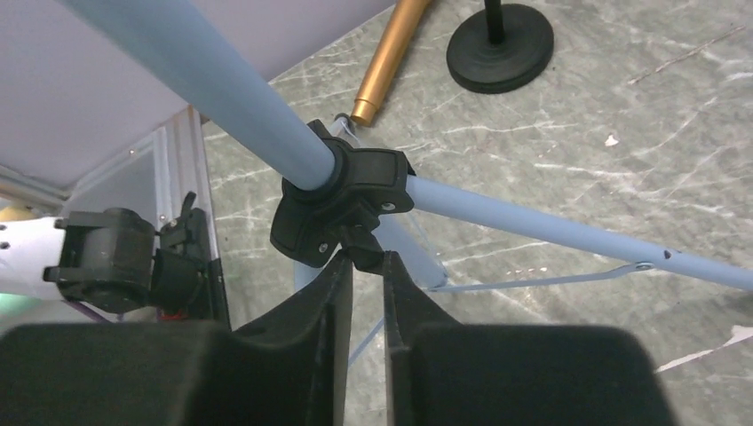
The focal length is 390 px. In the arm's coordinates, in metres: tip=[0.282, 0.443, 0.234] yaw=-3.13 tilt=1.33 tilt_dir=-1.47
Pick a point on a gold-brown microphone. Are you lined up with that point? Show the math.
Gold-brown microphone: at (385, 64)
Spot straight below the gripper: (368, 259)
Gap right in the image: about -0.059 m (as if seen from straight overhead; perspective puts the point's pixel right of the landing spot)
Gap up in the image: about 0.304 m
Image right, in the arm's axes = (cos(yaw), sin(yaw)) = (cos(-3.13), sin(-3.13)) = (-1.000, -0.012)
Image up, in the arm's axes = (-sin(yaw), cos(yaw)) = (0.012, -1.000)
Move = gap right * image right + gap up * image up = -0.059 * (-1.000, -0.012) + 0.304 * (0.012, -1.000) = (0.063, -0.303) m
Target = tip + move = (0.282, 0.443) + (0.063, -0.303) = (0.345, 0.140) m
Distance to move = sqrt(0.063^2 + (-0.303)^2) = 0.309 m
Lined up (within 0.02 m)? 0.309 >= 0.02, so no
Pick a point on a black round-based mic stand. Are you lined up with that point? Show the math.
Black round-based mic stand: at (500, 48)
Spot straight below the gripper: (368, 259)
Gap right in the image: about 0.068 m
Gap up in the image: about 0.287 m
Image right, in the arm's axes = (cos(yaw), sin(yaw)) = (cos(-3.13), sin(-3.13)) = (-1.000, -0.012)
Image up, in the arm's axes = (-sin(yaw), cos(yaw)) = (0.012, -1.000)
Move = gap right * image right + gap up * image up = 0.068 * (-1.000, -0.012) + 0.287 * (0.012, -1.000) = (-0.065, -0.288) m
Target = tip + move = (0.282, 0.443) + (-0.065, -0.288) = (0.217, 0.155) m
Distance to move = sqrt((-0.065)^2 + (-0.288)^2) = 0.295 m
Lined up (within 0.02 m)? 0.295 >= 0.02, so no
